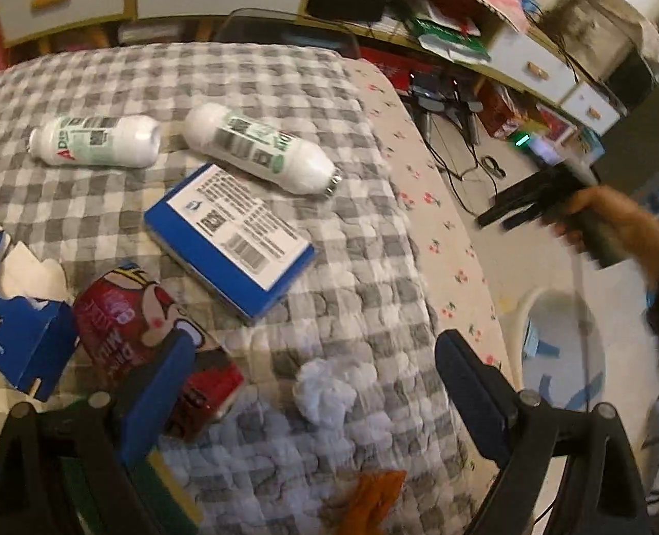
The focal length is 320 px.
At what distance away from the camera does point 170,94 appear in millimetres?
220

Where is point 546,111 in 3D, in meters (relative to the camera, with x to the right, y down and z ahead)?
(0.905, -0.615, 0.950)

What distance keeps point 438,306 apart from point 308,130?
0.575 feet

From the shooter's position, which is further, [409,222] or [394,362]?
[409,222]

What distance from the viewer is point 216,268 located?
0.521 ft

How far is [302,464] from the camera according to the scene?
0.154 metres

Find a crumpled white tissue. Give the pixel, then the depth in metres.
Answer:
[324,395], 0.156 metres

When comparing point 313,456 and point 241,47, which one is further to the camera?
point 241,47

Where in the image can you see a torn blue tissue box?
(10, 320)

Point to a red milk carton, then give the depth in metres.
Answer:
(152,336), 0.118 metres

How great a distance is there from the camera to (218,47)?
0.849 feet

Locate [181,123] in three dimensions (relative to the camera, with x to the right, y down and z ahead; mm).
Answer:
(-117, -114, 213)

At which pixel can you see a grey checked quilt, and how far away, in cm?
(274, 79), 26.0 cm

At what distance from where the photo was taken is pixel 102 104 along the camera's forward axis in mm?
196

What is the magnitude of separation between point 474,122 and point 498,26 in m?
0.317

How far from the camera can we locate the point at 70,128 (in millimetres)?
145

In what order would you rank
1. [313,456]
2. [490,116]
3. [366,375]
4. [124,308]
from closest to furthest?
[124,308] < [313,456] < [366,375] < [490,116]

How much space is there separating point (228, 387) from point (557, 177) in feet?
1.216

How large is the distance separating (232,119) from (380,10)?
2.171 ft

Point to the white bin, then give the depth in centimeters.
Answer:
(531, 305), 26.7 centimeters

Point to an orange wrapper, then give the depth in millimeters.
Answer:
(367,515), 136 millimeters

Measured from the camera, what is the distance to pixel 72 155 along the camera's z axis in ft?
0.503

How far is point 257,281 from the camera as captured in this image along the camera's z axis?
16.3 centimetres
